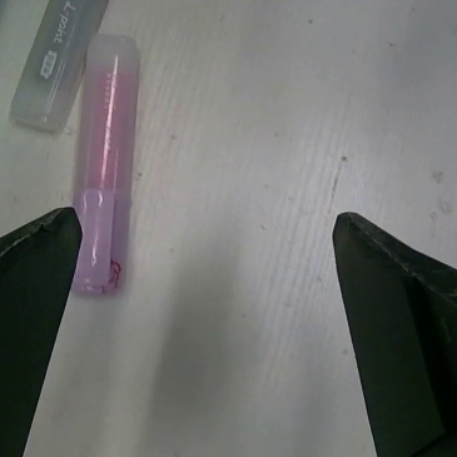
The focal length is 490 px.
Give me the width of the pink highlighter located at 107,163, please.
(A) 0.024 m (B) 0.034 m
(A)
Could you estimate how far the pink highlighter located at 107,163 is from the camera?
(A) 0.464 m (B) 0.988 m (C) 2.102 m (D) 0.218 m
(D)
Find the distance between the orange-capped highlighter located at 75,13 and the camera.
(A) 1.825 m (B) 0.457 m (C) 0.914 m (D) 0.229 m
(D)
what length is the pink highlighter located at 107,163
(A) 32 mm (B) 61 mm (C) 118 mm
(C)
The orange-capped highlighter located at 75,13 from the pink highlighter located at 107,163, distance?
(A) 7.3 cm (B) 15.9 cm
(A)
